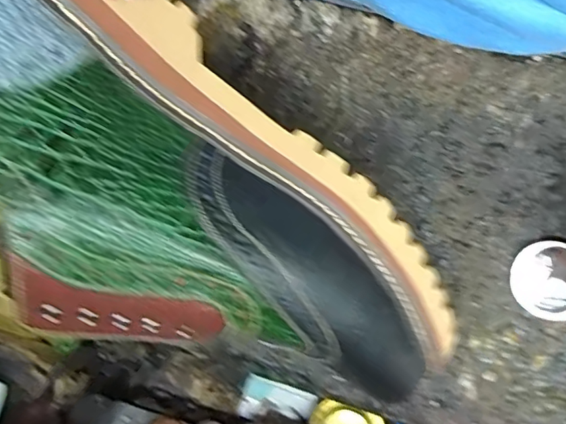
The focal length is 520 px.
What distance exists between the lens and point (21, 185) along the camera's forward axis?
0.604 ft

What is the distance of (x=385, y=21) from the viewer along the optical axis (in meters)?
0.318

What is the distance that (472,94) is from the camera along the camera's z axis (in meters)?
0.312

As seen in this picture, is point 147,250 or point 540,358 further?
point 540,358

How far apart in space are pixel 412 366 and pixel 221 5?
0.251 m

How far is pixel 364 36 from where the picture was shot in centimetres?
32.2

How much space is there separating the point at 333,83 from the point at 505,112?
11.1cm

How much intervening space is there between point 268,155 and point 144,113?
0.054m

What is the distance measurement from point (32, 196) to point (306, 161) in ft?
0.347

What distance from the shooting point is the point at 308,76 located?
1.078ft

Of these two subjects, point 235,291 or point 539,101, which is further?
point 539,101

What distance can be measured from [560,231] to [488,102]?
0.306 feet

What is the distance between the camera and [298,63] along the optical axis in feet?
1.084

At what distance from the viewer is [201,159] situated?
21.7 cm

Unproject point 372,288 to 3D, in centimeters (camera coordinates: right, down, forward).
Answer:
(4.2, 3.5, 24.3)

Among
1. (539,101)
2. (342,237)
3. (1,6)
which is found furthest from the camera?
(539,101)

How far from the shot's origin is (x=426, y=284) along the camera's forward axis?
25.7 cm

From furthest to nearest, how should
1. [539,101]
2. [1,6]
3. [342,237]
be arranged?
[539,101] > [342,237] > [1,6]

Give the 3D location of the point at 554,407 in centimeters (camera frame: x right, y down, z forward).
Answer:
(17.1, 12.2, 32.4)

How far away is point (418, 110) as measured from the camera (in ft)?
1.040

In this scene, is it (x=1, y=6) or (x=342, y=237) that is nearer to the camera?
(x=1, y=6)

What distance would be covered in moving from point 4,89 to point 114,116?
0.036m

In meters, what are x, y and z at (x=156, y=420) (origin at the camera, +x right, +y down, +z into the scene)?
(-0.160, 0.268, 0.741)
